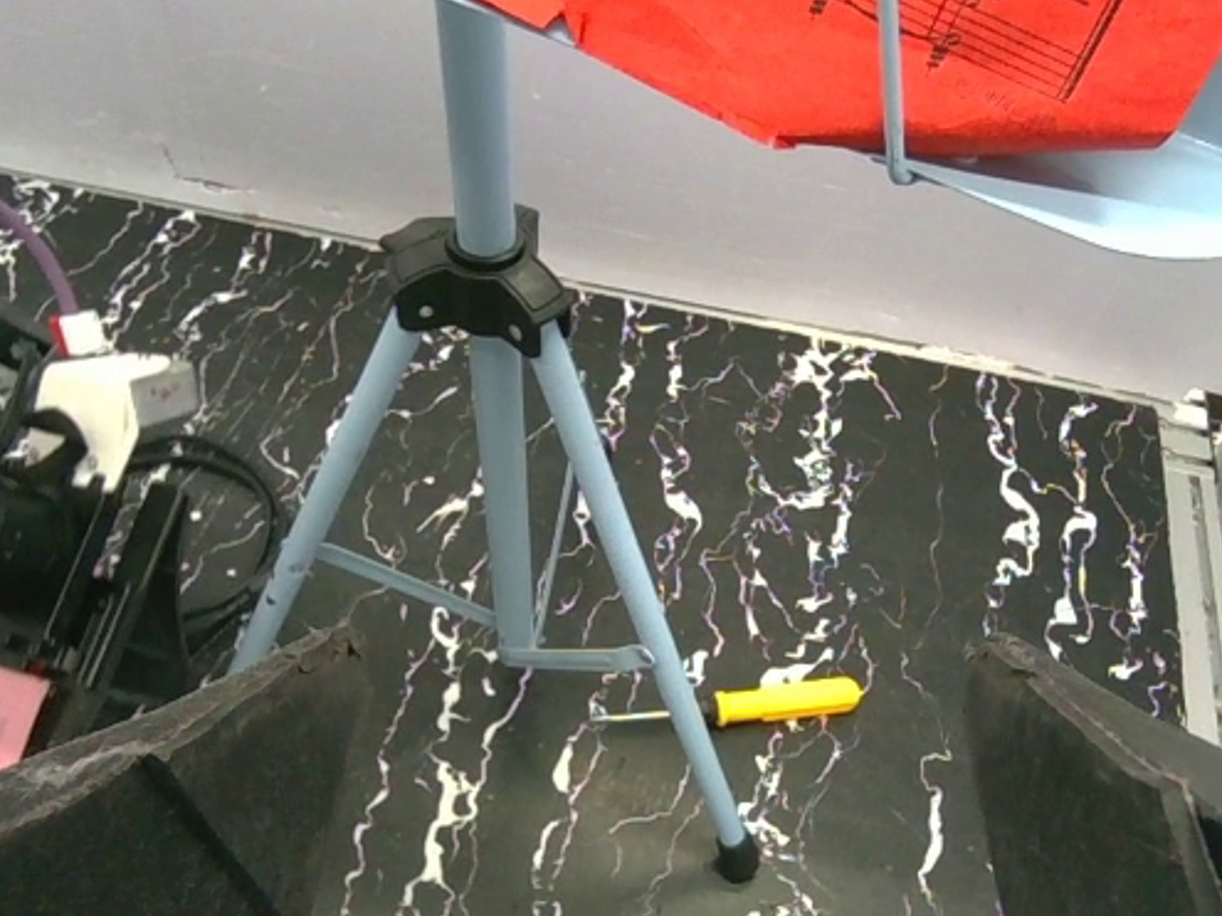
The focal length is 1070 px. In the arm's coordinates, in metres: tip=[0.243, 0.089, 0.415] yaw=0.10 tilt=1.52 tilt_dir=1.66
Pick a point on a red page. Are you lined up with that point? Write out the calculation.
Red page: pixel (1070, 20)
Where the gripper would land if it went straight down: below the image
Offset right in the image: about 0.056 m
Offset up in the image: about 0.076 m
Image right, in the arm's axes = (cos(yaw), sin(yaw)) = (cos(0.10), sin(0.10)) = (0.995, 0.100)
Image up, in the arm's axes = (-sin(yaw), cos(yaw)) = (-0.100, 0.995)
Move = offset right * image right + offset up * image up = 0.056 * (0.995, 0.100) + 0.076 * (-0.100, 0.995) = (0.048, 0.081) m
New position = tip + move = (0.243, 0.089) + (0.048, 0.081) = (0.291, 0.170) m
Distance to move = sqrt(0.048^2 + 0.081^2) = 0.094 m
Lined up (within 0.02 m)? 0.094 >= 0.02, so no
